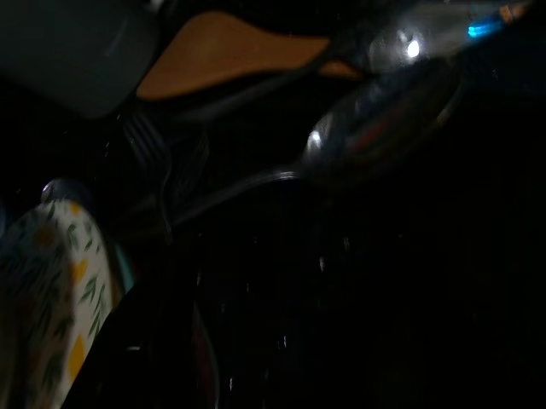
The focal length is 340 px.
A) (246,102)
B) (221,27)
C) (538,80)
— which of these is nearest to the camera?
(538,80)

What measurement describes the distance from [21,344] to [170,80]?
0.183 meters

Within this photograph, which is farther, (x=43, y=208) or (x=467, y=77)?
(x=43, y=208)

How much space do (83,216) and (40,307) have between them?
2.16 inches

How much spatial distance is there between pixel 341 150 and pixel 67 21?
215mm

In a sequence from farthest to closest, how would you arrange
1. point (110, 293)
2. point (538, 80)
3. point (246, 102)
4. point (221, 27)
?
1. point (221, 27)
2. point (246, 102)
3. point (110, 293)
4. point (538, 80)

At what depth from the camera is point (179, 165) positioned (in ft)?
0.666

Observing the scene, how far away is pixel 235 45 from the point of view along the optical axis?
21.0 cm

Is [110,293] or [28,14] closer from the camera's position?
[110,293]

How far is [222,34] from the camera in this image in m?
0.225

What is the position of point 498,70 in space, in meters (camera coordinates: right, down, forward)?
(0.080, -0.048, 0.117)

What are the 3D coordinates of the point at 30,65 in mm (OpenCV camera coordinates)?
(-169, -99, 236)

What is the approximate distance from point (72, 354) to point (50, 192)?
0.127 m

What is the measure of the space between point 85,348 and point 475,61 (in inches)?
7.83

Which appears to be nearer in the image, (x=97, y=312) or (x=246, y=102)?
(x=97, y=312)

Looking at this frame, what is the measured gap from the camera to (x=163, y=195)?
0.202m

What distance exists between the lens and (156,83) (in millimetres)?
251

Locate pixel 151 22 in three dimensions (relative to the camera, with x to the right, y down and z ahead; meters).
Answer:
(-0.099, -0.151, 0.277)

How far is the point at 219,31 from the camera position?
229 millimetres

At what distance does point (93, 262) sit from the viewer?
0.168 m

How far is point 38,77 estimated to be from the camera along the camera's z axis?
0.808ft

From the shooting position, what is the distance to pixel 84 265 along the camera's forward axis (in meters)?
0.172

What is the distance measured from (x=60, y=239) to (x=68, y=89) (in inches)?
5.19
